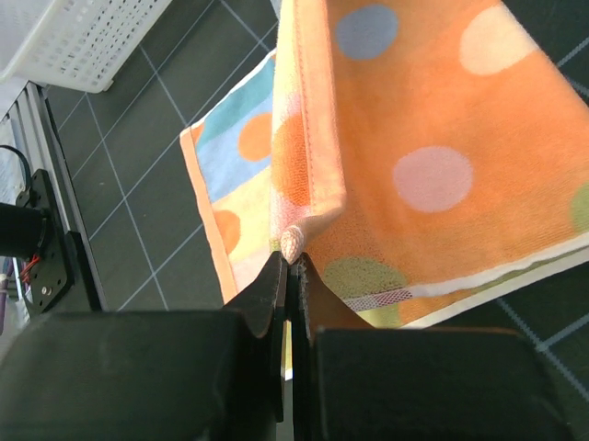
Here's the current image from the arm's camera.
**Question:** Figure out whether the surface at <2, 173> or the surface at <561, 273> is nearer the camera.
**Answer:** surface at <561, 273>

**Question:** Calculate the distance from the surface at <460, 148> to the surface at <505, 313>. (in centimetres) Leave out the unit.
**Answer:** 9.5

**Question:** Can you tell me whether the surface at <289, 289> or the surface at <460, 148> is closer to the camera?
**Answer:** surface at <289, 289>

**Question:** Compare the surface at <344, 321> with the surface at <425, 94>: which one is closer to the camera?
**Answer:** surface at <344, 321>

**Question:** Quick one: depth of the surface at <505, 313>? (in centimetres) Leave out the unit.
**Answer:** 18.9

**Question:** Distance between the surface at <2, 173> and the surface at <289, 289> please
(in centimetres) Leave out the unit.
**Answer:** 66.6

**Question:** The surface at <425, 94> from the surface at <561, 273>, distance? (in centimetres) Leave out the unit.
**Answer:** 12.7

